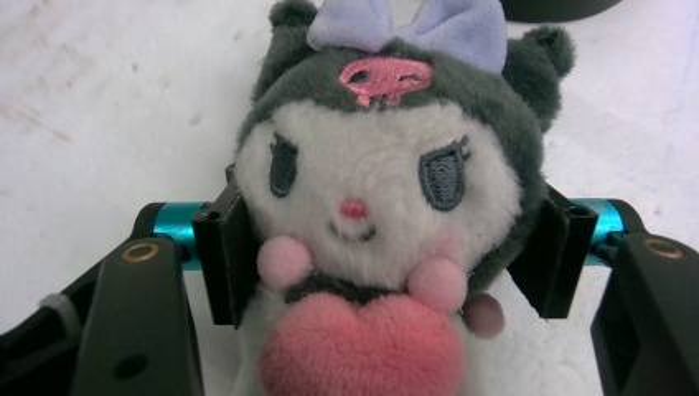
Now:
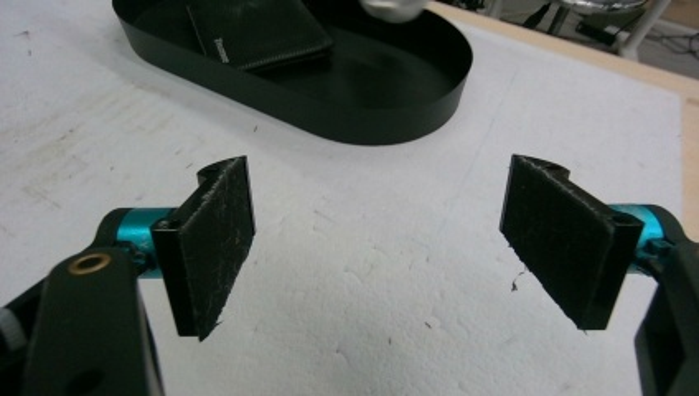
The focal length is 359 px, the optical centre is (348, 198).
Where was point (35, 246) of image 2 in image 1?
[48, 211]
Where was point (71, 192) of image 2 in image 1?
[80, 112]
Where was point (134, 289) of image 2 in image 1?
on the gripper
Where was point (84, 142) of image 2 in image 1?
[75, 20]
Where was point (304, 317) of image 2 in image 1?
[504, 313]
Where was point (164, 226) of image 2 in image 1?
on the gripper
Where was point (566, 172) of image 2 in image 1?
on the gripper
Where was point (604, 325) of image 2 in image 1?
on the gripper
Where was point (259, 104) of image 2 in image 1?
out of view
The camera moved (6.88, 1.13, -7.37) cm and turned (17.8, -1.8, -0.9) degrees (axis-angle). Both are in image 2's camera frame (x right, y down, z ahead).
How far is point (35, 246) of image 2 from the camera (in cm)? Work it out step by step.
In image 1: (48, 211)
Lens distortion: small
With the camera's turn undone = (48, 211) rotated by (-17.8, 1.8, 0.9) degrees = (49, 321)
Shift in y = 321 − 246 = 75 px
Pixels from centre = 321 − 198 = 123 px
Depth = (focal length × move down − pixels from centre × move ahead) / shift = (359 × 1.13 − 123 × (-7.37)) / 75 = (405.67 − (-906.51)) / 75 = 1312.18 / 75 = 17.5 cm
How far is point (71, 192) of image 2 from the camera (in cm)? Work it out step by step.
In image 1: (80, 112)
Lens distortion: small
With the camera's turn undone = (80, 112) rotated by (-17.8, 1.8, 0.9) degrees = (104, 222)
Shift in x = 104 − 71 = 33 px
Pixels from centre = 104 − 348 = -244 px
Depth = (focal length × move right − pixels from centre × move ahead) / shift = (359 × 6.88 − (-244) × (-7.37)) / 33 = (2469.92 − 1798.28) / 33 = 671.64 / 33 = 20.4 cm
